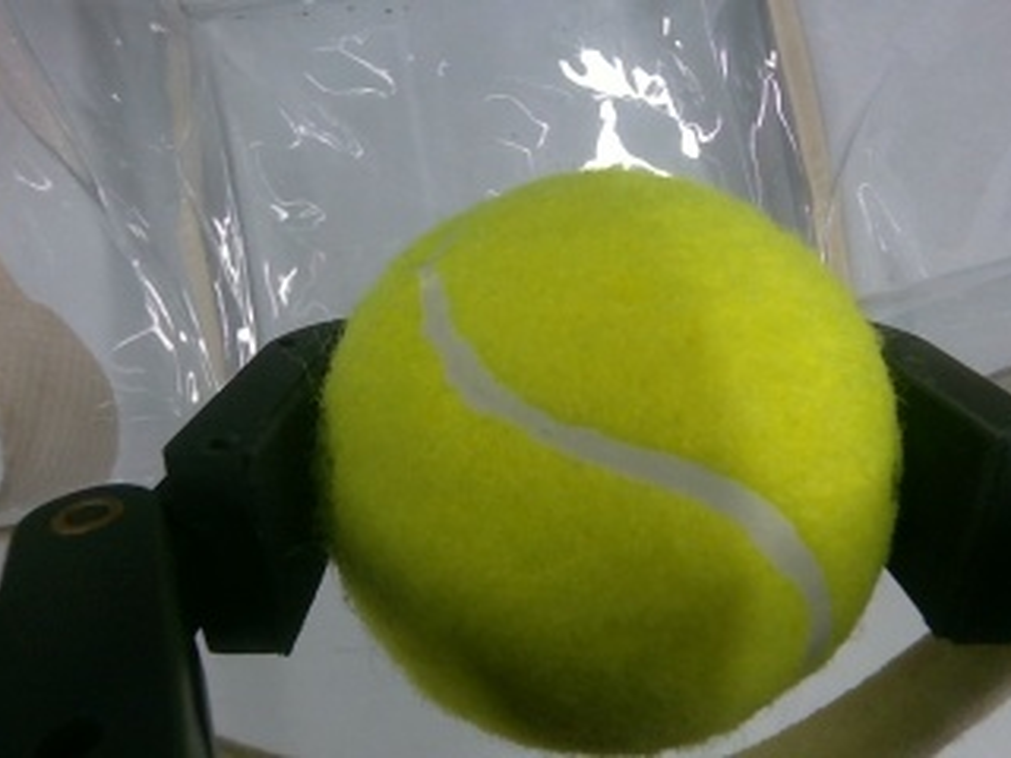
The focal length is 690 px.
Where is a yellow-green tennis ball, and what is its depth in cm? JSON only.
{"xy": [611, 427], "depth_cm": 6.7}
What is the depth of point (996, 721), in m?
0.27
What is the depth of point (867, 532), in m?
0.07
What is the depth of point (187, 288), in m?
0.27
